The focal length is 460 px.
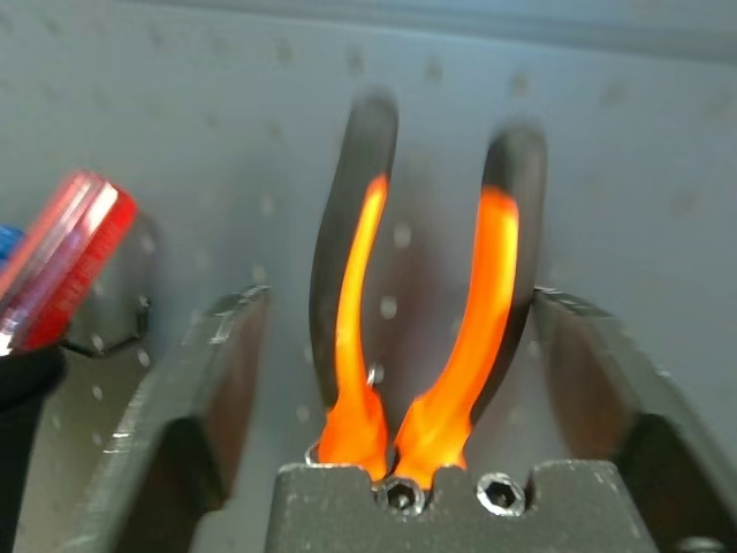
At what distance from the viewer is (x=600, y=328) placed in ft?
0.314

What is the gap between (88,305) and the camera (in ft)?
0.657

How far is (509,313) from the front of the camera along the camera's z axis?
0.116 m

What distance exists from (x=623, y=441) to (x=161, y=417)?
0.260ft

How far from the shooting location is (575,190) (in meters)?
0.135

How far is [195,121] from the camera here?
0.555 feet

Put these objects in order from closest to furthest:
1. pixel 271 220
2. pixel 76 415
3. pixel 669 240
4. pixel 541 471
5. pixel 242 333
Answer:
1. pixel 541 471
2. pixel 242 333
3. pixel 669 240
4. pixel 271 220
5. pixel 76 415

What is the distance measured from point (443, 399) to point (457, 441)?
0.014 m

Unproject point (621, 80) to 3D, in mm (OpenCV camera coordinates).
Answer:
(72, -54, 127)

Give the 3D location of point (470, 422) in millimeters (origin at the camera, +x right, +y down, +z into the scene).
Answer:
(30, 41, 127)

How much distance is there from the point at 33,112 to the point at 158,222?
7.5cm

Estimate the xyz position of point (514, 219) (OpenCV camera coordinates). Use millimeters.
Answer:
(36, -13, 109)

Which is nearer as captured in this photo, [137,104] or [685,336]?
[685,336]

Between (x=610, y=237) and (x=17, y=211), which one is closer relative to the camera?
(x=610, y=237)

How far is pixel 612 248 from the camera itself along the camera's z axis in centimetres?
13.4

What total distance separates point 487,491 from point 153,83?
0.178 m

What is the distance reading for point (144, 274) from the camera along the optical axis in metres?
0.188

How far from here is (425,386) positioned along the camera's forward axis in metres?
0.159

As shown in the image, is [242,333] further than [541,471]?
Yes

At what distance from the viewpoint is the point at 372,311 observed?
0.527ft

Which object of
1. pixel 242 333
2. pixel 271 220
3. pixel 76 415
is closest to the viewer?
pixel 242 333

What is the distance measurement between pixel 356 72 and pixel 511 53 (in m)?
0.048

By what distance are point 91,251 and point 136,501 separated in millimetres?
119
